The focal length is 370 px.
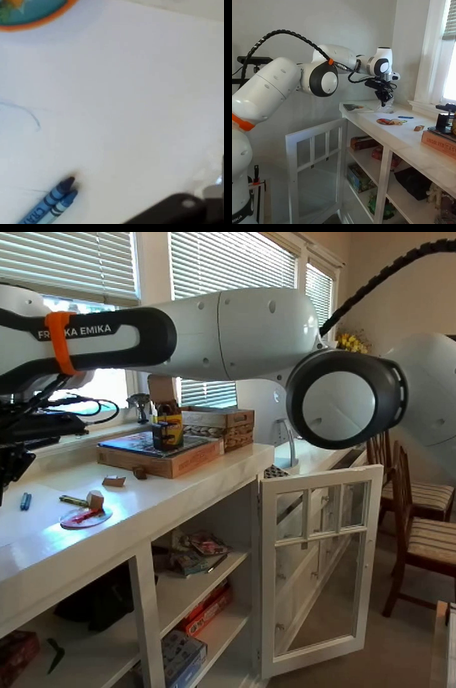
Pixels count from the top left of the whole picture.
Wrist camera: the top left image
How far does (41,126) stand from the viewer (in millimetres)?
219

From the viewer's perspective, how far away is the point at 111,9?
18.2 cm

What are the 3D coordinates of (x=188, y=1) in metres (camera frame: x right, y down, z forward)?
(0.037, -0.053, 0.178)

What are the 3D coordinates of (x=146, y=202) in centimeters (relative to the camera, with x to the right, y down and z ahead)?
(2.4, 6.2, 25.0)

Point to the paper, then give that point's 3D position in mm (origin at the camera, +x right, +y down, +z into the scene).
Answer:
(98, 108), at (-7, -2, 211)

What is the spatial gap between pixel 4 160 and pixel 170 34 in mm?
124

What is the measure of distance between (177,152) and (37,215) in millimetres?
102

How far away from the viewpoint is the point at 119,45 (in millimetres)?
191

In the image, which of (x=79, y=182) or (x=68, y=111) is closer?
(x=68, y=111)

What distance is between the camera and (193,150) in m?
0.225

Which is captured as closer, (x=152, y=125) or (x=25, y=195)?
(x=152, y=125)

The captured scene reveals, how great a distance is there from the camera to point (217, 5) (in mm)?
178

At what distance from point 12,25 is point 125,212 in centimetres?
14.2

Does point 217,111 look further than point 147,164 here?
No

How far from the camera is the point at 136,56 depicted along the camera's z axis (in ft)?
0.636

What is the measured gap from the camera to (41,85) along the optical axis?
205 mm

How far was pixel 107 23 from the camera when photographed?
0.186 m

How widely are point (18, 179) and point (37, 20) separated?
0.105 meters
